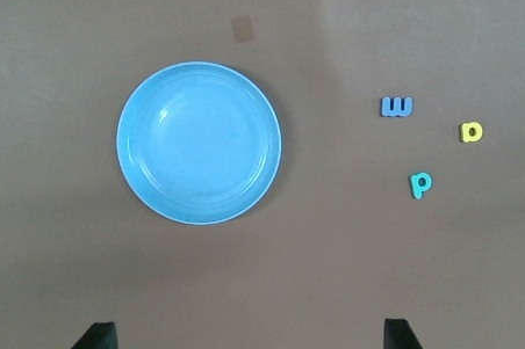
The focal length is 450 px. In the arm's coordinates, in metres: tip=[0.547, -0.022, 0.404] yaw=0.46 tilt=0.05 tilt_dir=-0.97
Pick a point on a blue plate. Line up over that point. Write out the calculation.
Blue plate: pixel (199, 130)
Going straight down, the gripper lands at: (270, 165)
Error right in the picture ≈ -0.088 m
Error up in the picture ≈ 0.044 m
Picture right, in the arm's axes = (cos(yaw), sin(yaw)) = (cos(0.46), sin(0.46)) = (0.896, 0.444)
Picture up, in the arm's axes = (-sin(yaw), cos(yaw)) = (-0.444, 0.896)
Move = error right × picture right + error up × picture up = -0.088 × (0.896, 0.444) + 0.044 × (-0.444, 0.896) = (-0.098, 0.000) m
Target = tip + move = (0.547, -0.022) + (-0.098, 0.000) = (0.449, -0.022) m
Distance to move = √((-0.098)² + 0.000²) = 0.098 m
Lined up before moving (within 0.02 m)? 0.098 ≥ 0.02, so no
